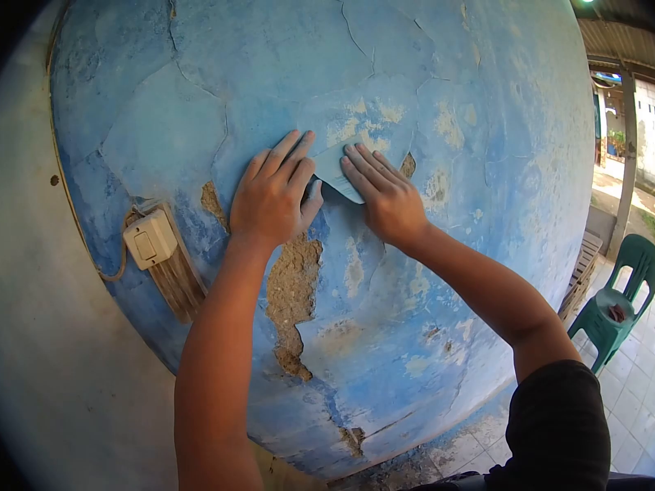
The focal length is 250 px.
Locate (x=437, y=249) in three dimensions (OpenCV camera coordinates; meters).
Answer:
(0.152, 0.005, 0.324)

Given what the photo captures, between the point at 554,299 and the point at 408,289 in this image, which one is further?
the point at 554,299

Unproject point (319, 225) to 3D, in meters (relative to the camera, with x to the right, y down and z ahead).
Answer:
(-0.012, -0.030, 0.379)

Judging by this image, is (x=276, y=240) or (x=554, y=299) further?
(x=554, y=299)

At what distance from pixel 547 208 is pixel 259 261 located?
2.737 feet

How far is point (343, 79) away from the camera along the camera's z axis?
300 mm

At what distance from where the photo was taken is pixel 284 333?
17.15 inches

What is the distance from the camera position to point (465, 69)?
0.328 m

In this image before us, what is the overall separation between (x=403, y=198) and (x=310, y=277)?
0.638 feet

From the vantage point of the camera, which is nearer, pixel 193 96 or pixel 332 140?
pixel 193 96

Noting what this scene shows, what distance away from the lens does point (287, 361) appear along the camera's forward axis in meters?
0.467

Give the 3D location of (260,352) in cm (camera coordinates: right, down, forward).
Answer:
(-13.0, 20.1, 43.8)

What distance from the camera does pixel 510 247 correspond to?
55.1cm

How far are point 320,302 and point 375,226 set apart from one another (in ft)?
0.575

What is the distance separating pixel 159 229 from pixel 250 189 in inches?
4.92

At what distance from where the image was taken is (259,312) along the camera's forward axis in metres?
0.404

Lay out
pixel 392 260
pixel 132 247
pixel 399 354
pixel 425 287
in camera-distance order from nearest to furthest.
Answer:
pixel 132 247, pixel 392 260, pixel 425 287, pixel 399 354

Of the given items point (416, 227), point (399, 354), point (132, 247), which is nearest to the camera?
point (132, 247)

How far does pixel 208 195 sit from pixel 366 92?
0.872 ft

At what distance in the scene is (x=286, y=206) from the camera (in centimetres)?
29.4

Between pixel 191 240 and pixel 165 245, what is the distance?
6.3 centimetres

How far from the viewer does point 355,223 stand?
395mm

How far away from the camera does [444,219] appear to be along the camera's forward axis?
1.453 feet
